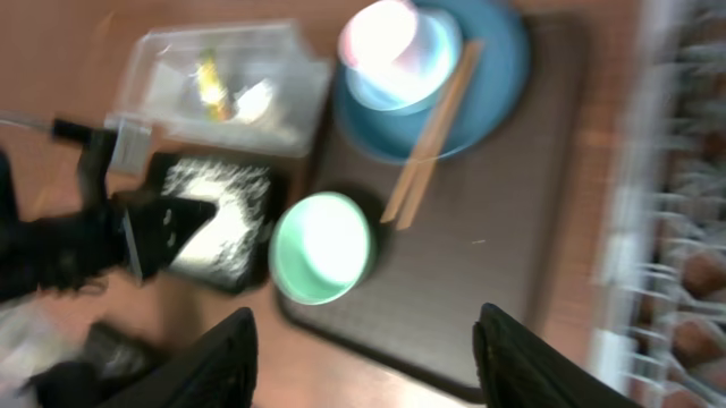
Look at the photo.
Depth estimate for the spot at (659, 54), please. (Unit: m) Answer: Roughly 0.336 m from the viewpoint.
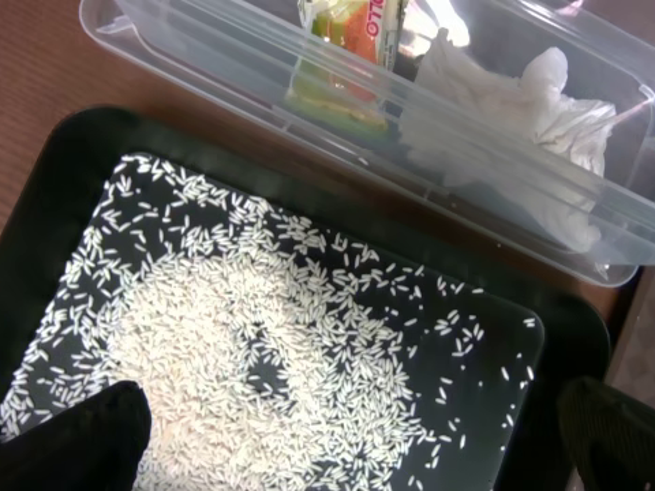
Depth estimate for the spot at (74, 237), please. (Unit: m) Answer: Roughly 0.229 m from the viewpoint.
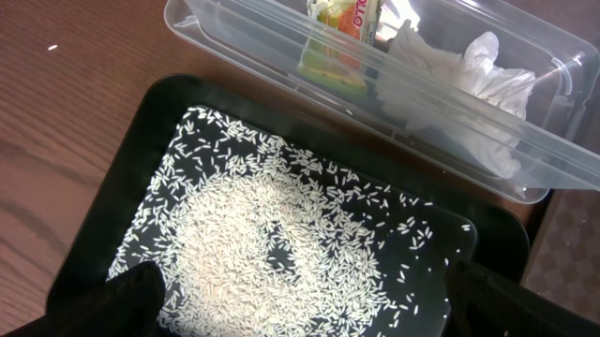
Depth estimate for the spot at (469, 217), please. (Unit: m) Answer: Roughly 0.227 m from the viewpoint.
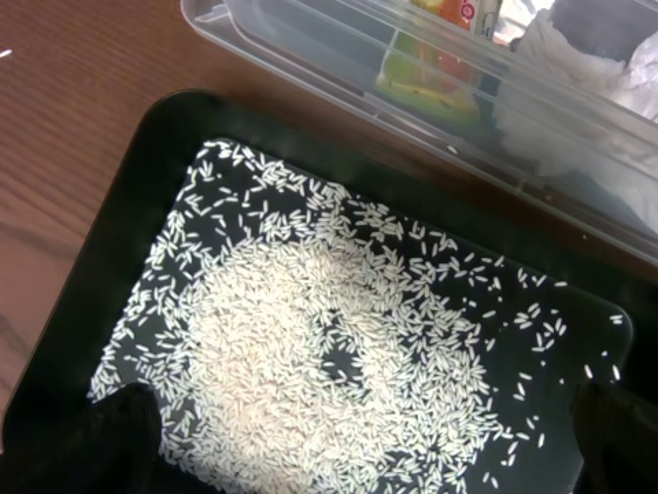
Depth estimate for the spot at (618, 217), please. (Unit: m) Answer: Roughly 0.216 m from the viewpoint.
